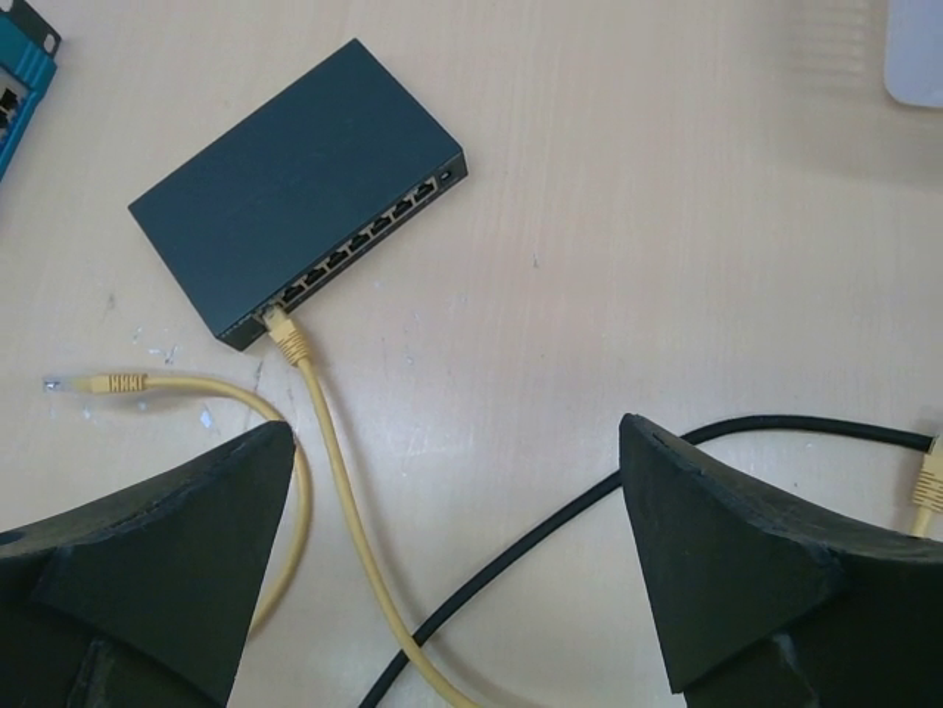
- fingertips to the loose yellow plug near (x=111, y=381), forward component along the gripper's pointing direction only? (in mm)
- 90 millimetres.
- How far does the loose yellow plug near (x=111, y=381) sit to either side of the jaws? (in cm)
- Left: 17.0 centimetres.
